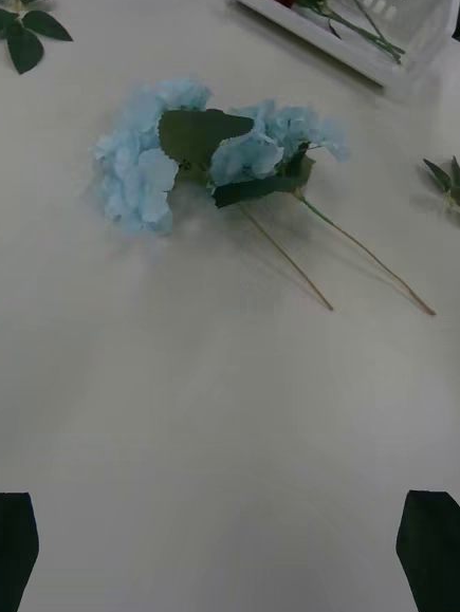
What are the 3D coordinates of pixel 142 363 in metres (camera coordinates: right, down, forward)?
(-0.072, 0.046, 0.338)

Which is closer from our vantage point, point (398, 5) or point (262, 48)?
point (262, 48)

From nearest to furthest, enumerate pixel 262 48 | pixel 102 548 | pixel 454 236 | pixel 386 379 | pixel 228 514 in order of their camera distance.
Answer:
pixel 102 548, pixel 228 514, pixel 386 379, pixel 454 236, pixel 262 48

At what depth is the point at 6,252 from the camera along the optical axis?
0.34 meters

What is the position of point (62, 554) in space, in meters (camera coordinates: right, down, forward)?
(-0.106, 0.159, 0.262)

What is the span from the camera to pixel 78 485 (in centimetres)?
28.3

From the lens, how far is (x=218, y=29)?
624mm

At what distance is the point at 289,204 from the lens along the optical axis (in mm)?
485

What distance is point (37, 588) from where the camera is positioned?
0.821ft

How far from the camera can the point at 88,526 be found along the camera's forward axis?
0.897 ft

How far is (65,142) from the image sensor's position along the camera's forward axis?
16.55 inches

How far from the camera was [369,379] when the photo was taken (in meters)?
0.41

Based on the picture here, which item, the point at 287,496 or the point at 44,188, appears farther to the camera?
the point at 44,188

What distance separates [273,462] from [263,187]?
0.26 metres

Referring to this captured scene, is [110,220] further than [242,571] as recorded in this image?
Yes

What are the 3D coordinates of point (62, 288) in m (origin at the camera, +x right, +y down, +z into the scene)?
(-0.141, -0.015, 0.345)

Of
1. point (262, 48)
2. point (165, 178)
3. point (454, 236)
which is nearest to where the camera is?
point (165, 178)

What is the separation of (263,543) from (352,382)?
0.17 metres

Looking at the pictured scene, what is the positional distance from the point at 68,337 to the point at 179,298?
102 millimetres

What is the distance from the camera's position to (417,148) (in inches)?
25.31

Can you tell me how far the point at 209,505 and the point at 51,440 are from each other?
12.4 cm

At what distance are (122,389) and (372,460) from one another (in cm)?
22.4

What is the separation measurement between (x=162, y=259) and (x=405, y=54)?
68.6cm
